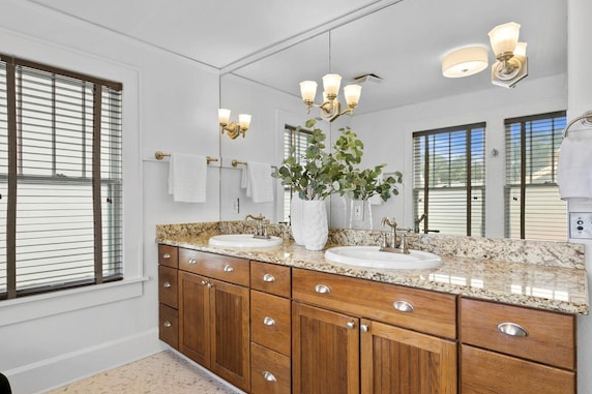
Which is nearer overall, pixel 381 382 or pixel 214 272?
pixel 381 382

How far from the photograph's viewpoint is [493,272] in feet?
4.52

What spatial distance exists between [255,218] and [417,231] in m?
1.28

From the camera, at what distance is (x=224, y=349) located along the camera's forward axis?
2.02 m

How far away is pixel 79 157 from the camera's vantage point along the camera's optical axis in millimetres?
2249

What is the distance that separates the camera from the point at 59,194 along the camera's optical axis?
7.09 ft

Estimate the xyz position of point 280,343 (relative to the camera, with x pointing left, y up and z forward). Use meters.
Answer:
(0.08, -0.73, 1.71)

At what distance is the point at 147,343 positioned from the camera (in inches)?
102

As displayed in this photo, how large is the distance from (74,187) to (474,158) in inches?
94.3

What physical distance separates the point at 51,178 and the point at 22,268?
56cm

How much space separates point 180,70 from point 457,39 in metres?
2.06

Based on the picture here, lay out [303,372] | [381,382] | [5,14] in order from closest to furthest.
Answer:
[381,382] < [303,372] < [5,14]

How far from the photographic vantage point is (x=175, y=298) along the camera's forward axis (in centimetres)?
244

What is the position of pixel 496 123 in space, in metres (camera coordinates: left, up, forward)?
(-0.95, 0.35, 1.65)

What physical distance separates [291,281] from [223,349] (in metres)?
0.74

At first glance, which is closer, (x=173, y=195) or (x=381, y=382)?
(x=381, y=382)

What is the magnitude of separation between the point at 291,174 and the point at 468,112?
1037 millimetres

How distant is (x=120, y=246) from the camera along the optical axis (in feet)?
8.07

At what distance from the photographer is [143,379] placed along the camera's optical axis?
2.24 meters

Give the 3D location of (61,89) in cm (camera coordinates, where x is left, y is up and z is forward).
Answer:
(151, 69, 218)

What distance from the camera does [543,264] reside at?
4.92 feet

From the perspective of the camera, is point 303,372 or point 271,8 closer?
point 303,372

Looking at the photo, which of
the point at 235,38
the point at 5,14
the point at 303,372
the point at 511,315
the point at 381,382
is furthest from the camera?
the point at 235,38
